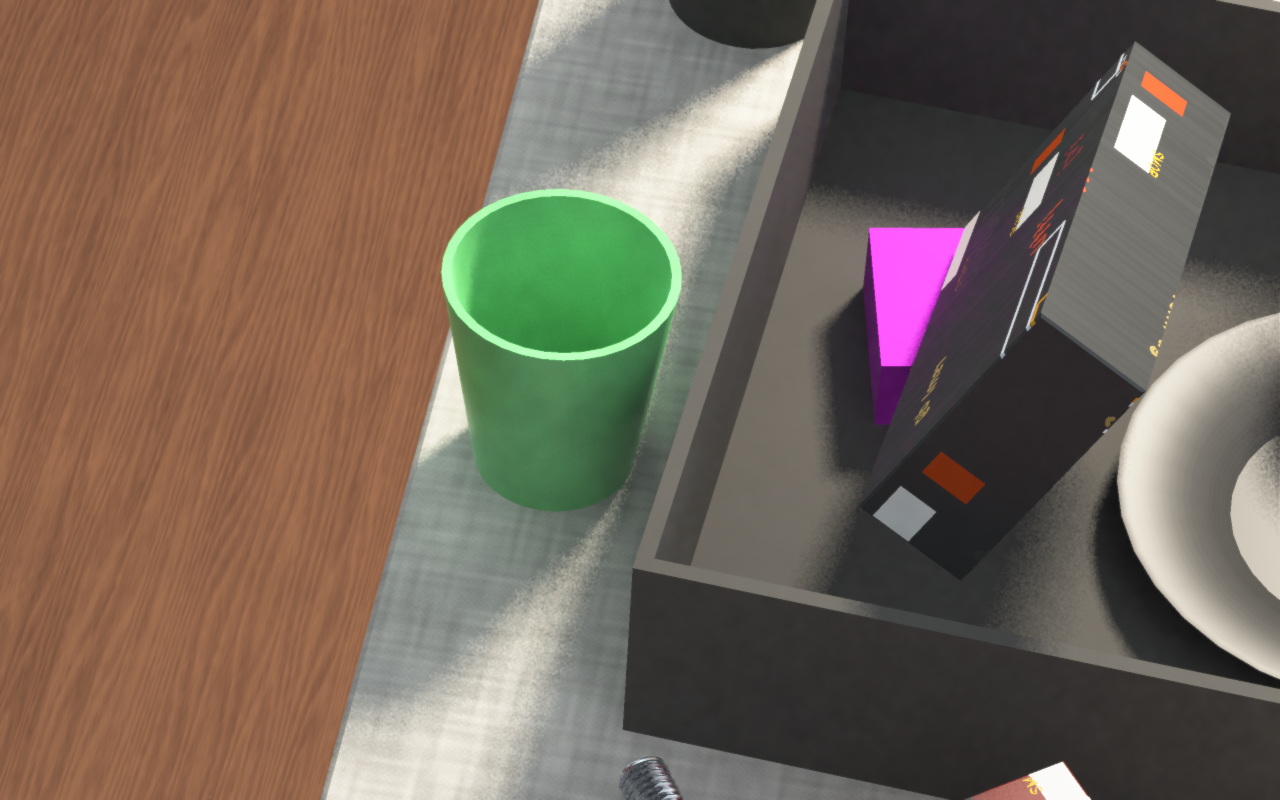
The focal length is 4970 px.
Question: How far should the jaws open to grab the cup at pixel (558,303)? Use a full sentence.
Answer: Side to side, the width of the cup at pixel (558,303) is about 7 cm.

Question: From this vantage point, how far off is the box at pixel (1048,313)? Use a full sentence.
Answer: From the look of it, the box at pixel (1048,313) is 143 cm from the camera.

Question: please estimate depth for the cup at pixel (558,303)
Use a full sentence.
Answer: In camera coordinates, the cup at pixel (558,303) has a depth of 158 cm.

Question: How much does the cup at pixel (558,303) measure along its longest side? Use a full sentence.
Answer: The overall length of the cup at pixel (558,303) works out to 10 cm.

